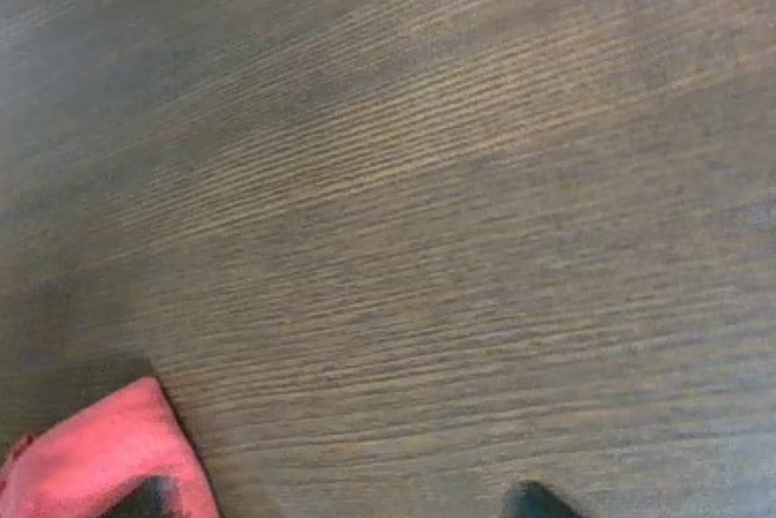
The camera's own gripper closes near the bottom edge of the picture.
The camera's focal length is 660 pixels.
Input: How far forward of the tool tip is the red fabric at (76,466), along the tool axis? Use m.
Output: The red fabric is 0.145 m ahead.
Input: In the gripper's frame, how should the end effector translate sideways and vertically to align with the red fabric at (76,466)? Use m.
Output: Go 0.112 m left and 0.119 m down.
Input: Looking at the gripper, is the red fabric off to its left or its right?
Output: The answer is left.
